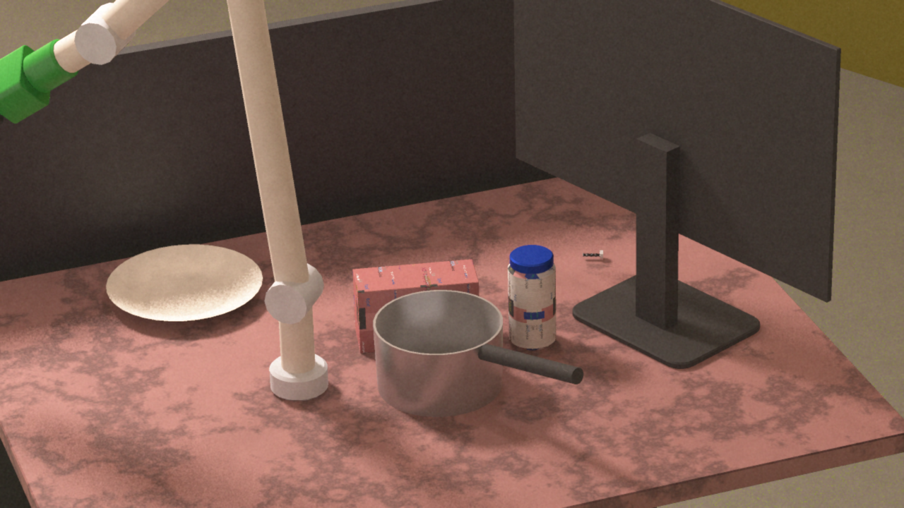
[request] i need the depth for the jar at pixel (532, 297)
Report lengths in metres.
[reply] It's 4.21 m away.
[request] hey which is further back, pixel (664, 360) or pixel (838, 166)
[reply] Pixel (838, 166) is the farther one.
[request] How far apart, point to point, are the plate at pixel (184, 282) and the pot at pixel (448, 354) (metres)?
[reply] Straight line: 0.53 m.
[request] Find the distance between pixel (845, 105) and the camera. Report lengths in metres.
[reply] Around 6.77 m.
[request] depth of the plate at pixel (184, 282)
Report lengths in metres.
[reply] Around 4.43 m.
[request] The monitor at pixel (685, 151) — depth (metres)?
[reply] Its depth is about 4.16 m.
